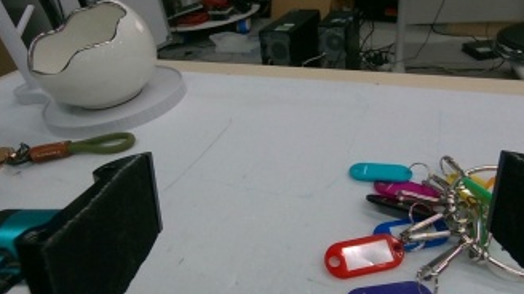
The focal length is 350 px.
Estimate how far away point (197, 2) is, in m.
2.819
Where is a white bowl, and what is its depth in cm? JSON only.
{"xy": [91, 59], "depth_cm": 33.9}
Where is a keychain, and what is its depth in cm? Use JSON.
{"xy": [112, 143], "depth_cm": 35.7}
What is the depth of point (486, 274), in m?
0.194
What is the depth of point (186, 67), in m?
0.558
